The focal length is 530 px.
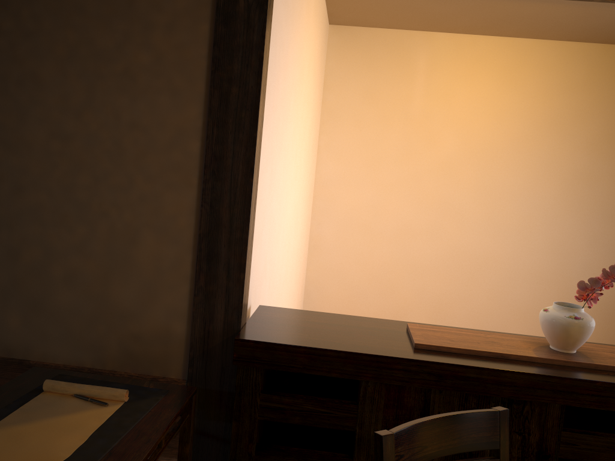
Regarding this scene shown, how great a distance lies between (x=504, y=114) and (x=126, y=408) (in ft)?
15.2

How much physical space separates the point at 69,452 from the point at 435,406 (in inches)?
44.5

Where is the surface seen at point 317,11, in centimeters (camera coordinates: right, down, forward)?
(7, -152, 397)

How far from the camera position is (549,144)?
5.20 metres

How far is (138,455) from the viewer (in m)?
1.40

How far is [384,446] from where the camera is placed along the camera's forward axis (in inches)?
49.1

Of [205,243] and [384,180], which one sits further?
[384,180]

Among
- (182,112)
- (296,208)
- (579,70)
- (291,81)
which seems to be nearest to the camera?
(182,112)

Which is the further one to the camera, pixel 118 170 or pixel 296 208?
pixel 296 208

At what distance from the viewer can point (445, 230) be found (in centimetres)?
534

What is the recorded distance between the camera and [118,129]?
6.34 feet

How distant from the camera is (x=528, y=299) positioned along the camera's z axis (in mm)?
5317

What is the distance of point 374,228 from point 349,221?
26 centimetres

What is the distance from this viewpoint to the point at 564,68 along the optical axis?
5144mm

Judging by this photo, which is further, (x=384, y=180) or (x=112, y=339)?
(x=384, y=180)

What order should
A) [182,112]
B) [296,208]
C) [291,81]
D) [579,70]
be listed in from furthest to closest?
[579,70], [296,208], [291,81], [182,112]

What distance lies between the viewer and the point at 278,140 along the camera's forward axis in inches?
105

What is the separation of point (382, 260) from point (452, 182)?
1.05 meters

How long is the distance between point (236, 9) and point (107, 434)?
1.41 meters

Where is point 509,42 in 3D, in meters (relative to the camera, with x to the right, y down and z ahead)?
(1.96, -1.68, 5.17)

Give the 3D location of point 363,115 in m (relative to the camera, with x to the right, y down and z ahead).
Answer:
(0.56, -1.00, 5.33)

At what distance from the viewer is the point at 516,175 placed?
17.2 ft

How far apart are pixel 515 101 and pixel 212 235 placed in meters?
4.22
